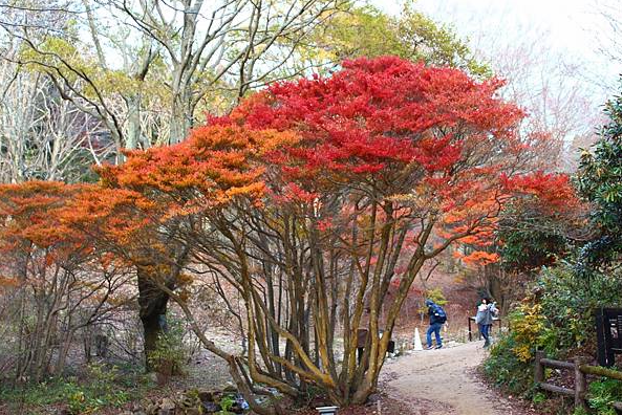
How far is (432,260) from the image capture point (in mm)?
24763

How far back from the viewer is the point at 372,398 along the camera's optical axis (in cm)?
927

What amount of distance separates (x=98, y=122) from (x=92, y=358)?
14.6m

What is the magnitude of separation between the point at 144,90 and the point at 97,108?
1044 millimetres

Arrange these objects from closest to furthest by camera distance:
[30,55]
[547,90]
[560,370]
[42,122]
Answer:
[560,370], [30,55], [547,90], [42,122]

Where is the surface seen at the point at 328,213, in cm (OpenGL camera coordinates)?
(25, -8, -862)

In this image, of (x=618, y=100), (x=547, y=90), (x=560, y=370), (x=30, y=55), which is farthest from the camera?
(x=547, y=90)

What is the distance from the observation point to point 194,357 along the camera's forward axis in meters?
15.1

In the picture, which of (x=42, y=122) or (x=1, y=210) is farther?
(x=42, y=122)

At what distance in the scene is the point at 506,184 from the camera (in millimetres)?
7830

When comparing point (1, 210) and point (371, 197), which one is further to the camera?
point (1, 210)

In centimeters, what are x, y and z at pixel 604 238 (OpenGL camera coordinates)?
(349, -37, -724)

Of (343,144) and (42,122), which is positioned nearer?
(343,144)

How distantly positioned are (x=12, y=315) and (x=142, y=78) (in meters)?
5.39

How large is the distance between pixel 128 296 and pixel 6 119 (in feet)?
28.2

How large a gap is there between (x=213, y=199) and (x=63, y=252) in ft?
13.8

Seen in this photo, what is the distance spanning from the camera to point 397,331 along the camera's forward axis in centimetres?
2336

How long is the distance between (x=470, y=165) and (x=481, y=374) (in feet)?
15.6

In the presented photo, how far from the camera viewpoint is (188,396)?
34.7 ft

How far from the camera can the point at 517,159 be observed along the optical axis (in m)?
8.13

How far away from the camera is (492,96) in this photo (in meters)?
8.28

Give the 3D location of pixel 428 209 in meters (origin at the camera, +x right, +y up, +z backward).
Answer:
(1.48, -0.02, -7.67)

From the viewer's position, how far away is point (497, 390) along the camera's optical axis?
31.7 ft
